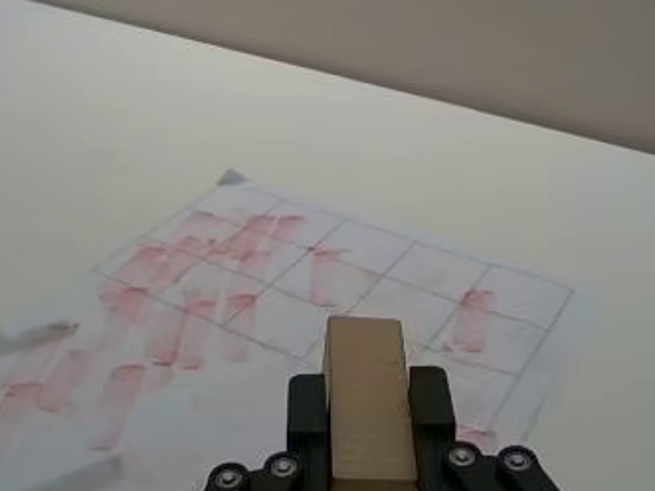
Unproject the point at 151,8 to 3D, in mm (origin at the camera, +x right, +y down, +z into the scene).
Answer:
(-142, -191, 620)

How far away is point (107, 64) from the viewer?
22.24 inches

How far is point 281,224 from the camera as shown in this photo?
1.270 ft

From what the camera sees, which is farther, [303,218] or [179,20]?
[179,20]

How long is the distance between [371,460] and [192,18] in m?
0.507

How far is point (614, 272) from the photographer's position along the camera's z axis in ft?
1.143

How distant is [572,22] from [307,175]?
6.78 inches

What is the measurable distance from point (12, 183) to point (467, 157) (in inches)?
9.92

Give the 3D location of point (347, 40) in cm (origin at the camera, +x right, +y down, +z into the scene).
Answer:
(1.4, -14.0, 52.5)

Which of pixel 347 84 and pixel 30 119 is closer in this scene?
pixel 30 119

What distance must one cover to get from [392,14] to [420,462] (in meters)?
0.392

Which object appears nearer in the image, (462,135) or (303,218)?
(303,218)

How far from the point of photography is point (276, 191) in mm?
414

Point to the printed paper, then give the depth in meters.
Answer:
(222, 313), 0.334 meters

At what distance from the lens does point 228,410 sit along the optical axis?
0.288 m

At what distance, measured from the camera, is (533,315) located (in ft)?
1.075

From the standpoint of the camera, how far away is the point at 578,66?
0.439m

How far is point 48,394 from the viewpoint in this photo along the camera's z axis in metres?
0.297

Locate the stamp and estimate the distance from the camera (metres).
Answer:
(367, 422), 0.162 metres
